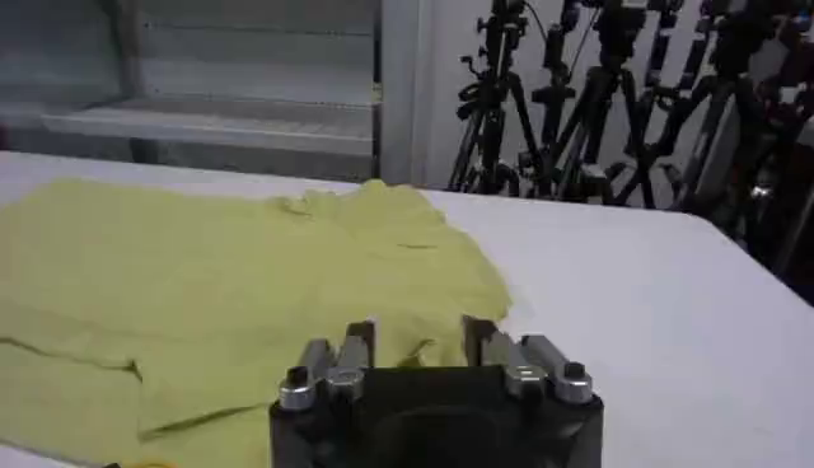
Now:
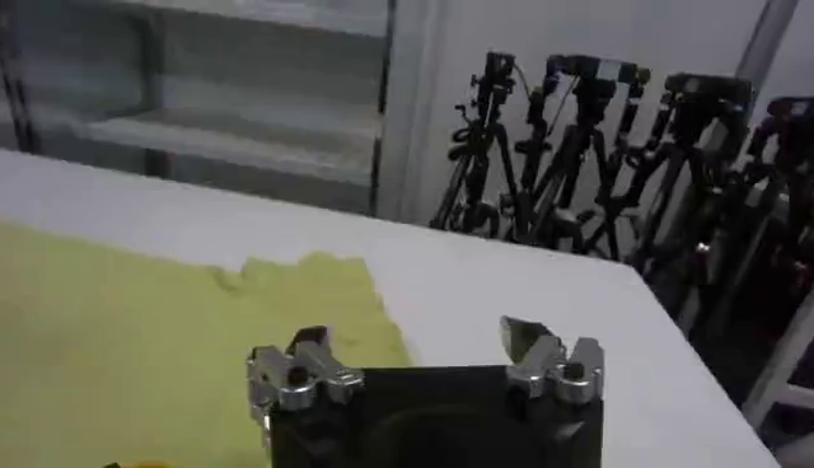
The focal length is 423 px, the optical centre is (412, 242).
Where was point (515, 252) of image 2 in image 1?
[554, 212]
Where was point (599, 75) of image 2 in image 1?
[626, 3]
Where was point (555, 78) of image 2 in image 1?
[574, 11]
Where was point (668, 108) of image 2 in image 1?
[704, 37]
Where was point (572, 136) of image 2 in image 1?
[596, 80]
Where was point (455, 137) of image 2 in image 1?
[463, 96]
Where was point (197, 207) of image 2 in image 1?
[164, 191]
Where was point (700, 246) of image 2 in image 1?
[756, 190]
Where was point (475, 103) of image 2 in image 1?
[483, 52]
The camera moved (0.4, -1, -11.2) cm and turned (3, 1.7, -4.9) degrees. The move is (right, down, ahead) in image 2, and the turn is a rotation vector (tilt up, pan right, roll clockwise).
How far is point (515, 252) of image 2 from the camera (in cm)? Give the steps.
Match in image 1: (554, 212)
Lens distortion: small
Corrected for the turn = (554, 212) rotated by (-3, -1.7, 4.9) degrees = (541, 246)
Shift in x = 541 - 515 = 26 px
Pixels from centre = 541 - 412 = 129 px
Depth = (focal length * move right - pixels from centre * move ahead) / shift = (423 * 0.4 - 129 * (-11.2)) / 26 = (169.2 - (-1444.8)) / 26 = 1614 / 26 = 62.1 cm
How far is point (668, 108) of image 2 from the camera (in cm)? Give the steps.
Match in image 1: (704, 37)
Lens distortion: small
Corrected for the turn = (704, 37) rotated by (-3, -1.7, 4.9) degrees = (695, 91)
Shift in x = 695 - 668 = 27 px
Pixels from centre = 695 - 412 = 283 px
Depth = (focal length * move right - pixels from centre * move ahead) / shift = (423 * 0.4 - 283 * (-11.2)) / 27 = (169.2 - (-3169.6)) / 27 = 3338.8 / 27 = 123.7 cm
